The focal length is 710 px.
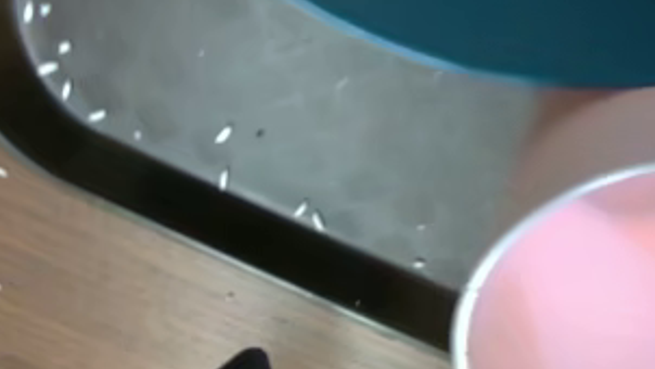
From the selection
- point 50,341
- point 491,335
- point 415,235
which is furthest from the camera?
point 50,341

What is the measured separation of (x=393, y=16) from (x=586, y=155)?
0.049m

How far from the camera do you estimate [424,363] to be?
244mm

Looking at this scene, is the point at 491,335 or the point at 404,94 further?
the point at 404,94

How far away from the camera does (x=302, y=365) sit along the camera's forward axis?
0.259 metres

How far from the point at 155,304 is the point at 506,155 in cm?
13.8

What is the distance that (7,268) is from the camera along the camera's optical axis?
0.271 meters

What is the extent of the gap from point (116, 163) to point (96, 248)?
44 millimetres

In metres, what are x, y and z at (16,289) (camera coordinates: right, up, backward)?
(-0.107, -0.037, -0.276)

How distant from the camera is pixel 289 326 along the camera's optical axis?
251 mm

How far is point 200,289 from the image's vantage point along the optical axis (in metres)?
0.253

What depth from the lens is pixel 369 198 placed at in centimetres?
21.2

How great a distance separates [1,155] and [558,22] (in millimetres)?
185

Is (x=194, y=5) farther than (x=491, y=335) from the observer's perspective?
Yes

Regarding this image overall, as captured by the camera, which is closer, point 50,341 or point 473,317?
point 473,317

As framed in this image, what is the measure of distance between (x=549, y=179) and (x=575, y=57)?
32 millimetres

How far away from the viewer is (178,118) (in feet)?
0.707

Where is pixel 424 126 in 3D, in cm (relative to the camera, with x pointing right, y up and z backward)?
(2.7, 1.6, -19.5)

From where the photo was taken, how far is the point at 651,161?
0.094m

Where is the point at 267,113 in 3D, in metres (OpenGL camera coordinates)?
(-0.016, 0.020, -0.207)

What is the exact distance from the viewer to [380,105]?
0.642 ft

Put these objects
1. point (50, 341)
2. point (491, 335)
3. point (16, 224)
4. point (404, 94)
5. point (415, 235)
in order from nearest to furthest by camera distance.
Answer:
point (491, 335) → point (404, 94) → point (415, 235) → point (16, 224) → point (50, 341)

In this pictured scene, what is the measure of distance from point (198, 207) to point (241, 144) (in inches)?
0.93
